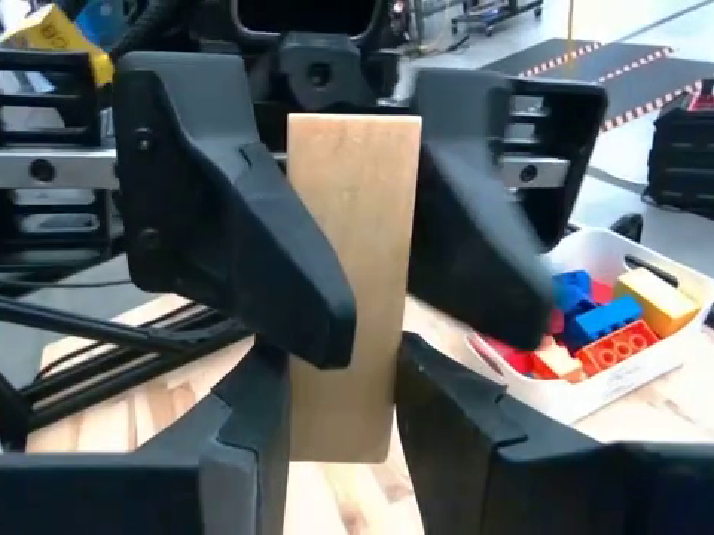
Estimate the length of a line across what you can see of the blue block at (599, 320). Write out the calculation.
Actual span ≈ 7.4 cm
Endpoints: (564, 336), (637, 304)
Span in the image = √((637 - 564)² + (336 - 304)²) = 80 px
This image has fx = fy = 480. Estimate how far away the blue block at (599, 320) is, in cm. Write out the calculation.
Depth = focal length · actual span / span in the image = 480 · 7.4 / 80 = 44.4 cm
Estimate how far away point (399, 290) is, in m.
0.098
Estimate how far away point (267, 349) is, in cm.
9.5
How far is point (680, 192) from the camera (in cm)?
192.5
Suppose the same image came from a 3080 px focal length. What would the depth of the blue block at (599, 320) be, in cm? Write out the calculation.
Depth = focal length · actual span / span in the image = 3080 · 7.4 / 80 = 284.9 cm
